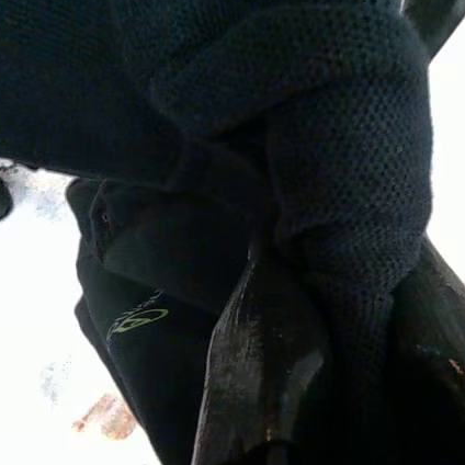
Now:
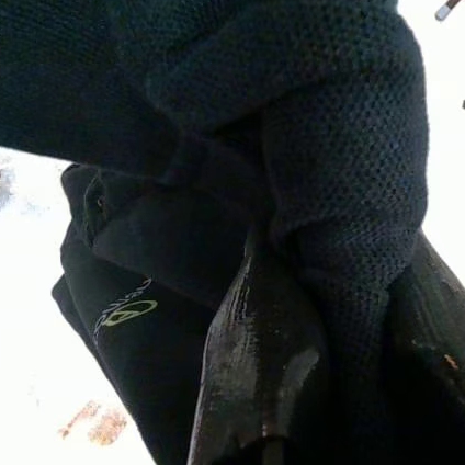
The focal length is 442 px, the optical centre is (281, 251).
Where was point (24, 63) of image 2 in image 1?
moved
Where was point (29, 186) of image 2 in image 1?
[45, 181]
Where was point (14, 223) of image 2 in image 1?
[31, 217]
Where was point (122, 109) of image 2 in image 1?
moved
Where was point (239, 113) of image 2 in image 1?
on the gripper
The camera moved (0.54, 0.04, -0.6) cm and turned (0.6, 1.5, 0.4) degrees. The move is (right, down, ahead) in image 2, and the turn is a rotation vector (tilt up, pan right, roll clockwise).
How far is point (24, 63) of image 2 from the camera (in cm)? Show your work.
In image 1: it moved, so can't triangulate
Depth by eye ≈ 8.3 cm
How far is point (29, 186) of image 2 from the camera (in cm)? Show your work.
In image 1: (45, 181)
Lens distortion: small
Without the rotation = (45, 181) rotated by (-0.6, -1.5, -0.4) degrees = (30, 186)
Disparity in x = 30 - 29 = 1 px, too small to triangulate
Depth by eye ≈ 64.2 cm
